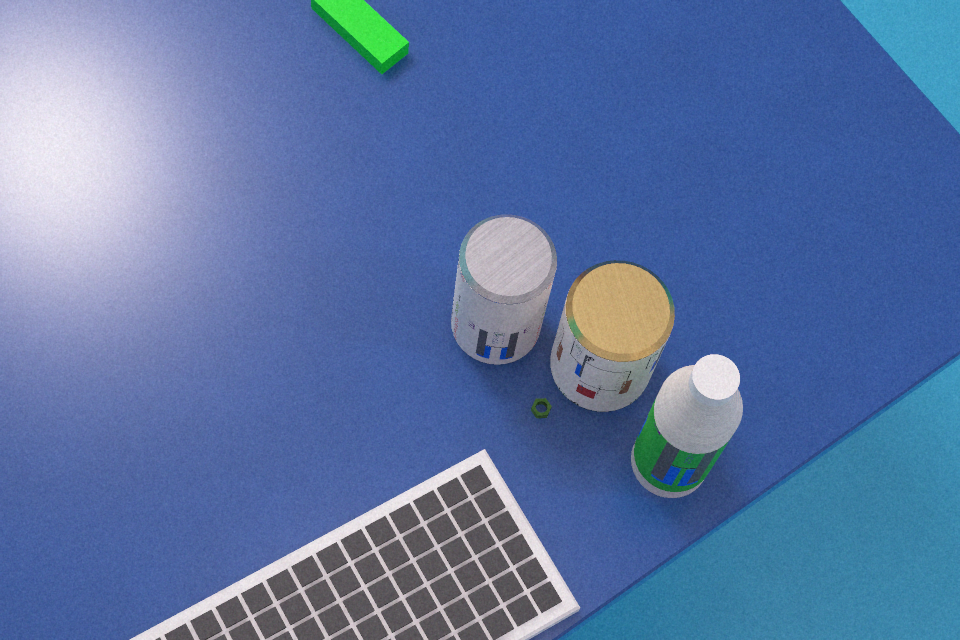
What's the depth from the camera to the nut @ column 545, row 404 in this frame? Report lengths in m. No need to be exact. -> 1.21 metres
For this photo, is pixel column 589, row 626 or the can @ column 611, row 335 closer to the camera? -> the can @ column 611, row 335
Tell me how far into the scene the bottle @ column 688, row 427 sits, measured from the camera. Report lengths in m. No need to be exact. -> 1.07 metres
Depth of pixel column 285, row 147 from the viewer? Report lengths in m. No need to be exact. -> 1.27 metres
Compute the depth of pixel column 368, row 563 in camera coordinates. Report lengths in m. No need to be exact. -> 1.14 metres
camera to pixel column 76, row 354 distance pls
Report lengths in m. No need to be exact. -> 1.20 metres
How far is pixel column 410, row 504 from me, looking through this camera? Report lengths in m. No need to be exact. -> 1.16 metres
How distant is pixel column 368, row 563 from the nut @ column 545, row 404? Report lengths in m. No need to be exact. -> 0.17 metres
